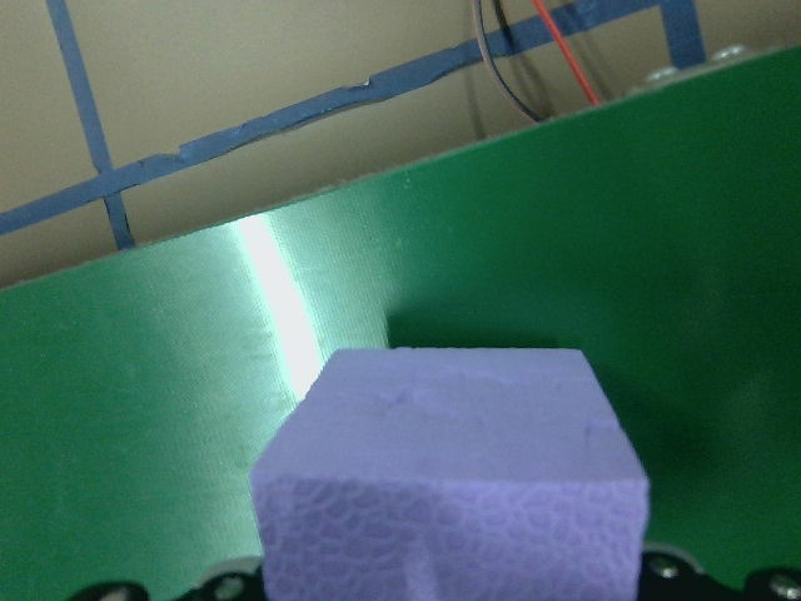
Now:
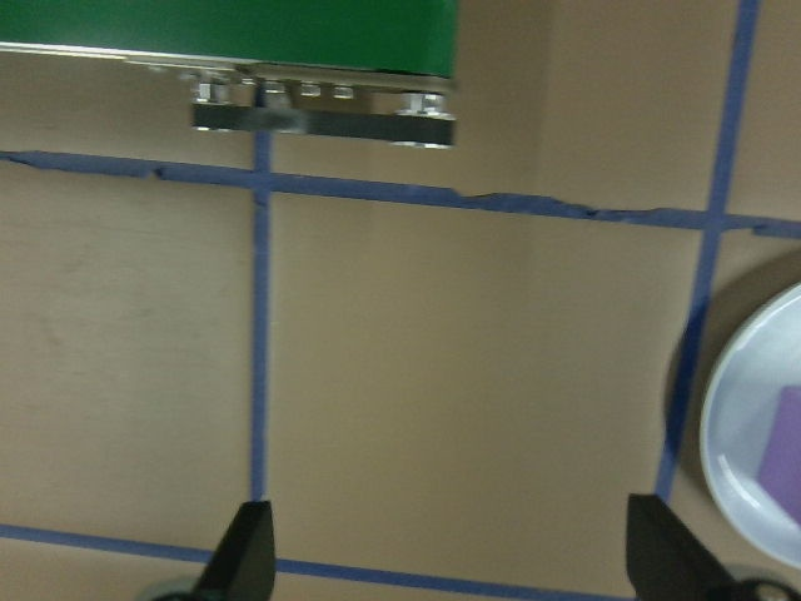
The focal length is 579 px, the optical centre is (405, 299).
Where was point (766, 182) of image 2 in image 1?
out of view
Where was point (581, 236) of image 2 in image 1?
out of view
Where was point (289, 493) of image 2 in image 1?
out of view
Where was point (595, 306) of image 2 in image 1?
out of view
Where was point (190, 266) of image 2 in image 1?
out of view
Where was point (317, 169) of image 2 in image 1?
out of view
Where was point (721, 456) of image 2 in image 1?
out of view
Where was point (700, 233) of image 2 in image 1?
out of view
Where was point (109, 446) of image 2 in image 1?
out of view
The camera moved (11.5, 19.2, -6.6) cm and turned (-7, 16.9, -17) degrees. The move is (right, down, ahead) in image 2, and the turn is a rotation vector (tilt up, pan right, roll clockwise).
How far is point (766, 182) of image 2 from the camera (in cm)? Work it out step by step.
Match in image 1: out of view, so can't triangulate
Depth ≈ 30.4 cm
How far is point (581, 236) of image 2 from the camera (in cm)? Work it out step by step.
Match in image 1: out of view, so can't triangulate
Depth ≈ 31.5 cm
